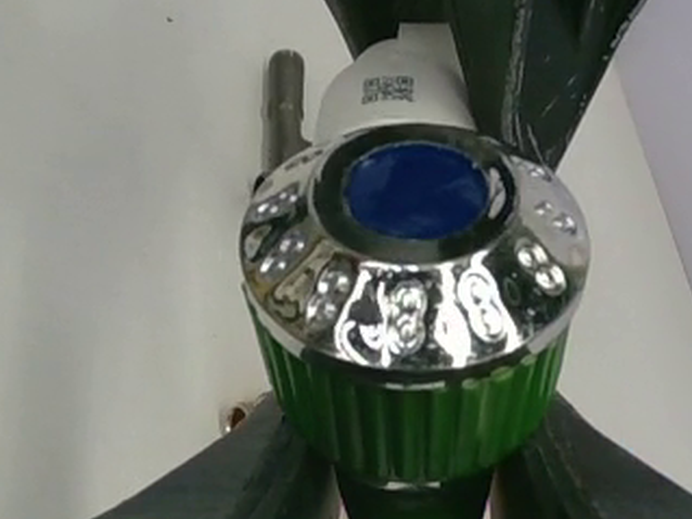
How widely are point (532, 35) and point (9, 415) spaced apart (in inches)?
9.34

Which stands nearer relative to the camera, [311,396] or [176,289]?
[311,396]

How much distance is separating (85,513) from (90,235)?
116 millimetres

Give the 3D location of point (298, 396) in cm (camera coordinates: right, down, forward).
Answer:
(-0.5, 1.6, 9.8)

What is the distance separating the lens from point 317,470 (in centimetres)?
10.2

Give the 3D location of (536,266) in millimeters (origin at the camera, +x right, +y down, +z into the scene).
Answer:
(21, 1, 93)

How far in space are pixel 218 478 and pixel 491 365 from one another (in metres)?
0.032

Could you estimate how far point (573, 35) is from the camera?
0.544 ft

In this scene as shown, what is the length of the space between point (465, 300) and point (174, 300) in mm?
297

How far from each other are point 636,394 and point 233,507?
53.4 centimetres

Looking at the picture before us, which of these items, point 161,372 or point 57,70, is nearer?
point 161,372

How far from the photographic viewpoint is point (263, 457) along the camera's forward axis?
0.099 metres

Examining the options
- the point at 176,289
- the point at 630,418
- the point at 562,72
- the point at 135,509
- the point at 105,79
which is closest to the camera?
the point at 135,509

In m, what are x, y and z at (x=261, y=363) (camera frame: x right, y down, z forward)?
(-0.037, 0.047, 0.386)

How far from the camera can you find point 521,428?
0.100 metres

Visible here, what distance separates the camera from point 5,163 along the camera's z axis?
35.6cm

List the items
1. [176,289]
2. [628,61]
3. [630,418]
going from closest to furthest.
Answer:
[176,289] → [630,418] → [628,61]

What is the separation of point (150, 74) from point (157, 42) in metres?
0.023

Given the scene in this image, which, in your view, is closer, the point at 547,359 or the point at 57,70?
the point at 547,359

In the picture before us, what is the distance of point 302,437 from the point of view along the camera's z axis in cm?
10.3

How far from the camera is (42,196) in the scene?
359 millimetres

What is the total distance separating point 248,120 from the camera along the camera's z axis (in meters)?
0.456

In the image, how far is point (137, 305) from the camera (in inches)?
14.27
